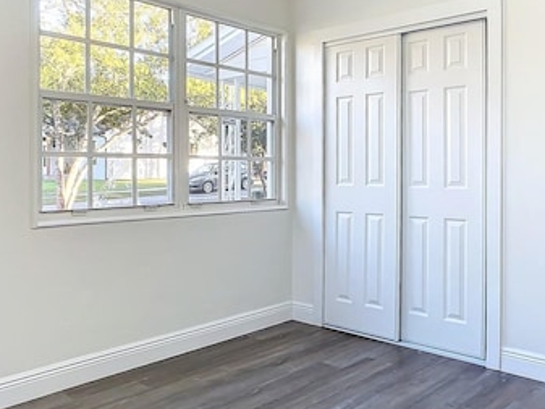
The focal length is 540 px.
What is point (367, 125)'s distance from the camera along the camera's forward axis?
3684 mm

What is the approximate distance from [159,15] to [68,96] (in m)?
0.80

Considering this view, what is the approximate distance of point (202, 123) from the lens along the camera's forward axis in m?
3.60

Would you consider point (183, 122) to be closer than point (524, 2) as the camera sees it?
No

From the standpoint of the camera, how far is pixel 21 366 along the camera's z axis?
284 centimetres

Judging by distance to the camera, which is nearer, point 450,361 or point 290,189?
point 450,361

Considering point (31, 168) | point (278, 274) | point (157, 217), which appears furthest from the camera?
point (278, 274)

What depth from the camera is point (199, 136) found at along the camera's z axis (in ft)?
11.8

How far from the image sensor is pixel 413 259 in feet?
11.6

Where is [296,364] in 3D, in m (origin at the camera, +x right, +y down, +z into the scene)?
(0.15, 0.93, 3.29)

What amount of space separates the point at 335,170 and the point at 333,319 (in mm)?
1071

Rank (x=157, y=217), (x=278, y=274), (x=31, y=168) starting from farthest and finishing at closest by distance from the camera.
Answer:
(x=278, y=274)
(x=157, y=217)
(x=31, y=168)

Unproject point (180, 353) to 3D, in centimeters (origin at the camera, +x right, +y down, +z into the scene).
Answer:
(-55, 90, 349)

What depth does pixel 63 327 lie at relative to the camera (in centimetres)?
297

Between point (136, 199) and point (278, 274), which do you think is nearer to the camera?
point (136, 199)

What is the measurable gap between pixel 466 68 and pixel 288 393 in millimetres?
2117

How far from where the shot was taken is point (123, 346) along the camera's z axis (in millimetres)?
3228

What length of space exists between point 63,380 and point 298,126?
225 centimetres

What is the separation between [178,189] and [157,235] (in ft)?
1.02

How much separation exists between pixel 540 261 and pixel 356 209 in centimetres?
129

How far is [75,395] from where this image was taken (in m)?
2.93

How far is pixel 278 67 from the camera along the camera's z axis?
160 inches

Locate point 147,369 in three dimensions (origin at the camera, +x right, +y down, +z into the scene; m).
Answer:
(-0.70, 0.93, 3.27)
